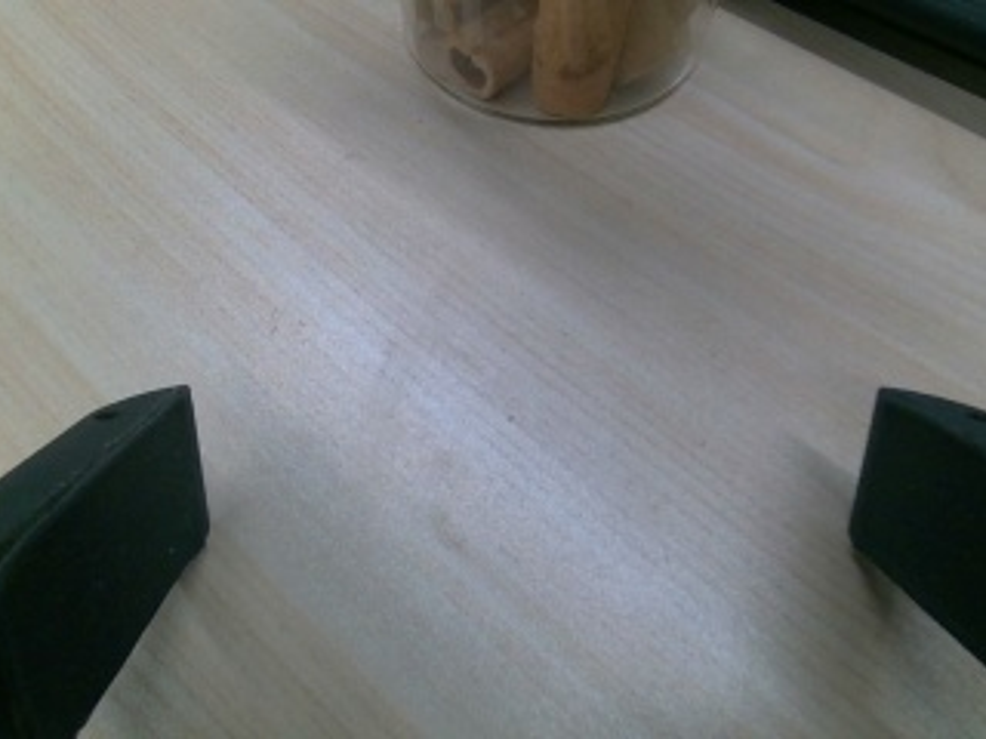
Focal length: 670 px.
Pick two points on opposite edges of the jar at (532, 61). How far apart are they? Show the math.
True span ≈ 5.6 cm
Opposite edges: (420, 61), (694, 61)
Span in pixels = 694 - 420 = 274 px
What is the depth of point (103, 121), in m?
0.134
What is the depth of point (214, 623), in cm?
9.1
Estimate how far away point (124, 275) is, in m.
0.117
